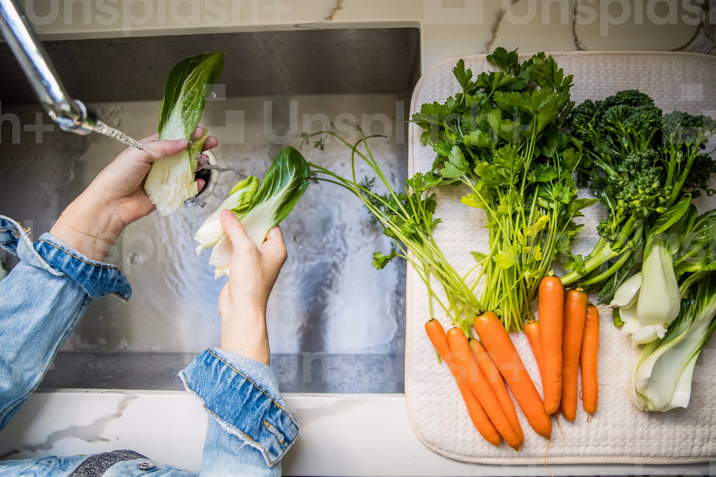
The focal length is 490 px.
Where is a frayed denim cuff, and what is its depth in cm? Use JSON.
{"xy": [243, 400], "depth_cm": 44.9}
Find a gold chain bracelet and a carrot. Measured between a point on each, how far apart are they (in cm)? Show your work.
Gold chain bracelet: pixel (84, 232), depth ≈ 50.5 cm
Carrot: pixel (550, 338), depth ≈ 49.0 cm
Gap across the image ≈ 48.3 cm
Depth gap = 50.5 - 49.0 = 1.5 cm
Straight-line distance = sqrt(gap across the image^2 + depth gap^2) = sqrt(48.3^2 + 1.5^2) = 48.3 cm
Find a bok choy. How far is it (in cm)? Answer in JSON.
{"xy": [181, 126], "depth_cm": 50.8}
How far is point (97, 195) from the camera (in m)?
0.510
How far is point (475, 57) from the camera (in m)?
0.533
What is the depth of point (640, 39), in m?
0.540
